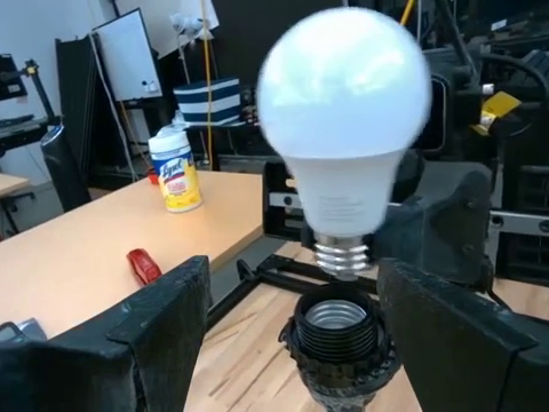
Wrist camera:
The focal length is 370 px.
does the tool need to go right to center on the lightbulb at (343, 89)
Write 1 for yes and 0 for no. 1
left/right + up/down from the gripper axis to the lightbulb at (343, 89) 1.7 centimeters to the right / 5.1 centimeters up
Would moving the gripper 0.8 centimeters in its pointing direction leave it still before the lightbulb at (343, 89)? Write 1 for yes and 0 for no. 1
